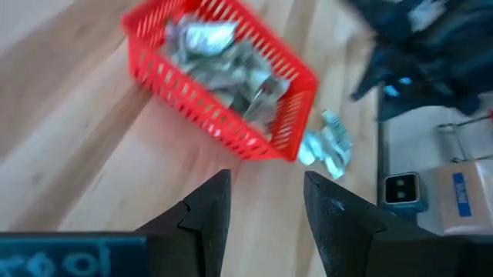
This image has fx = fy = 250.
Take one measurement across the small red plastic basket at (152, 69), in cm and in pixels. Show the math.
Actual size ≈ 11.4 cm
Edges: (187, 117), (260, 20)
Apparent size = √((260 − 187)² + (117 − 20)²) = 121 px
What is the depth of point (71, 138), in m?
0.163
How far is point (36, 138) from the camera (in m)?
0.152
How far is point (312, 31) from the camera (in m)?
0.402
